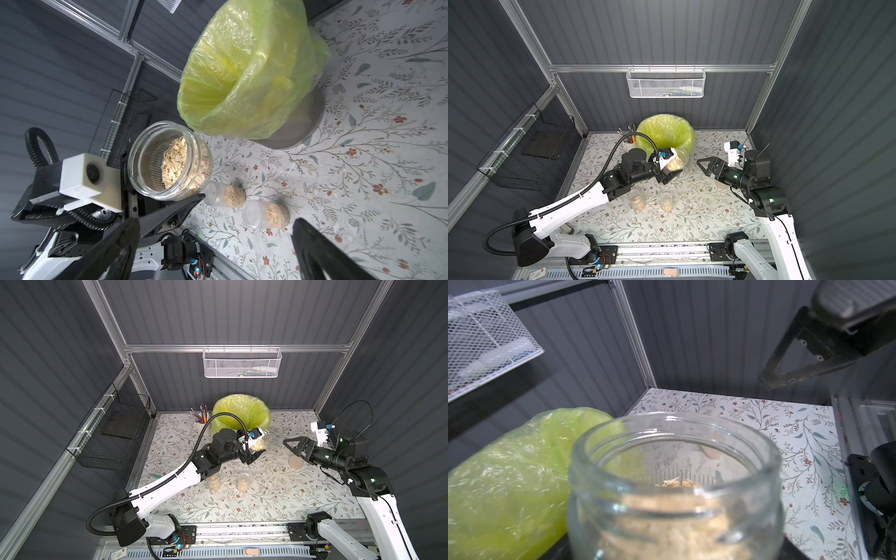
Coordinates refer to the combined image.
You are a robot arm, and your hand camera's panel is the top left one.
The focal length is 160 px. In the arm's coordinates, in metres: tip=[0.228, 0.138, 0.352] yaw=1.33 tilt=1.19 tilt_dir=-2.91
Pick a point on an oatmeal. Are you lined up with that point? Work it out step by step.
Oatmeal: pixel (174, 164)
Where the gripper would land if lowered straight down: (355, 231)
Error right in the image ≈ -0.089 m
Error up in the image ≈ 0.063 m
Image right, in the arm's axes = (cos(yaw), sin(yaw)) = (cos(1.33), sin(1.33)) = (0.238, 0.971)
Image up, in the arm's axes = (-sin(yaw), cos(yaw)) = (-0.971, 0.238)
Move = error right × image right + error up × image up = -0.089 × (0.238, 0.971) + 0.063 × (-0.971, 0.238) = (-0.082, -0.071) m
Goal = tip + move = (0.228, 0.138) + (-0.082, -0.071) = (0.146, 0.067) m
Length of the move = √((-0.082)² + (-0.071)²) = 0.108 m
Lined up (within 0.02 m)? 0.108 ≥ 0.02, so no
